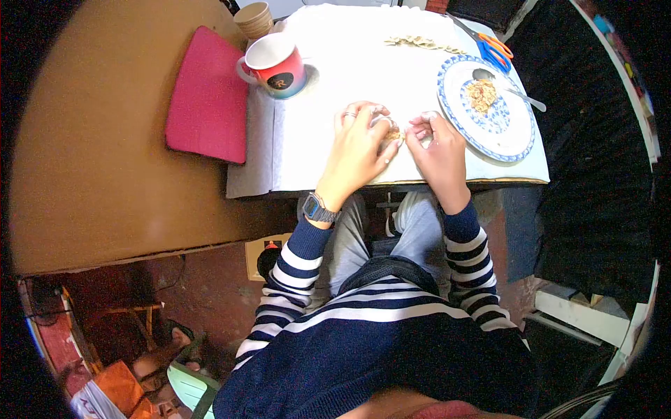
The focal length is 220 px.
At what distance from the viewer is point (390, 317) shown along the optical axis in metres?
0.24

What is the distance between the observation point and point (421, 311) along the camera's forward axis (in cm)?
23.6

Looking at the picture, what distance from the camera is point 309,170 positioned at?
0.32 meters

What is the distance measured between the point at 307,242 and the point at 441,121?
0.25 m

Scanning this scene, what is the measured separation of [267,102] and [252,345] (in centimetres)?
38.3

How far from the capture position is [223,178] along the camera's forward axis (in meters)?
0.32

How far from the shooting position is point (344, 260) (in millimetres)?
442

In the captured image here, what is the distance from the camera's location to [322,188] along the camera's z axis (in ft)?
0.94

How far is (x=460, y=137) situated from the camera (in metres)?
0.22

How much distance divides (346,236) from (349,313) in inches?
7.83

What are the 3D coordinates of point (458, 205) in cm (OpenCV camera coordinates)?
(16.1, -0.7, 24.8)

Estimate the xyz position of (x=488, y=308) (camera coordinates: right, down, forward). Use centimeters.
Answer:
(23.5, 15.0, 24.3)

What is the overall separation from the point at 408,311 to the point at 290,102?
1.213 ft

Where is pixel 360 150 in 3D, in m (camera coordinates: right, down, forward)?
(0.030, -0.076, 0.258)

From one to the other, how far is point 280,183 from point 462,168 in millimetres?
260

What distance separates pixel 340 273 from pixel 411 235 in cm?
17.3

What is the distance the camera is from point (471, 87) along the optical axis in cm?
28.5

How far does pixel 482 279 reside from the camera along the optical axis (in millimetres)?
289
